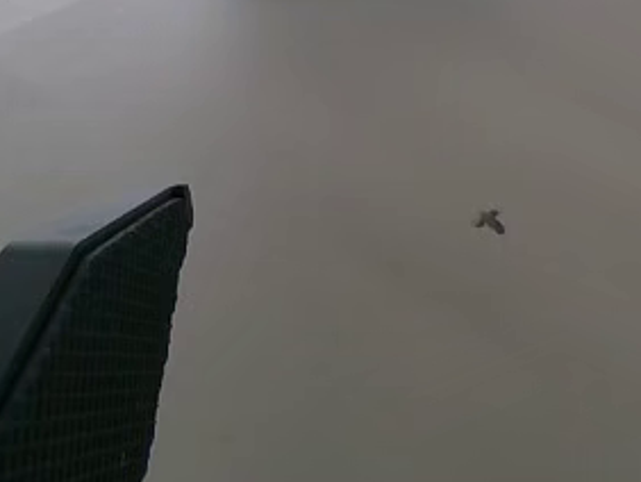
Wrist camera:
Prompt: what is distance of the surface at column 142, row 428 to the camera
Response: 9 centimeters

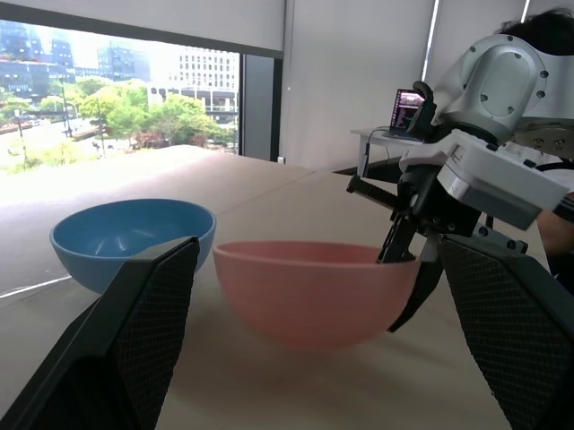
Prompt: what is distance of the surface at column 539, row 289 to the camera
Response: 7 centimeters

